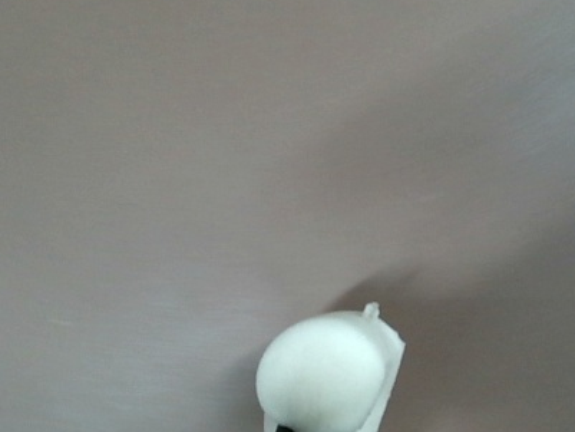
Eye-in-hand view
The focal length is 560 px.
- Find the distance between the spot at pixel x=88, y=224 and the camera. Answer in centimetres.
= 20.4
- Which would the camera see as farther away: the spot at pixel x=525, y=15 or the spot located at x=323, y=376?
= spot at pixel x=525, y=15
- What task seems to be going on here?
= Possibly moving over a bare surface
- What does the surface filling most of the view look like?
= It is a plain, smooth, greyish-brown surface with soft shadows on it.
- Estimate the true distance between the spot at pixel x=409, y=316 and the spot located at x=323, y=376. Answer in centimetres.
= 5.2
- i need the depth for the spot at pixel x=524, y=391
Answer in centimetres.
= 17.6
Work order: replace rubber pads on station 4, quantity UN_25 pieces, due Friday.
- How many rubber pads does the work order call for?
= The work order calls for UN_25 pieces.
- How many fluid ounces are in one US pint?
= There are 16 US fluid ounces in one US pint.
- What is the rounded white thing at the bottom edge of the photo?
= It looks like a smooth white fingertip or pad, probably part of the gripper.
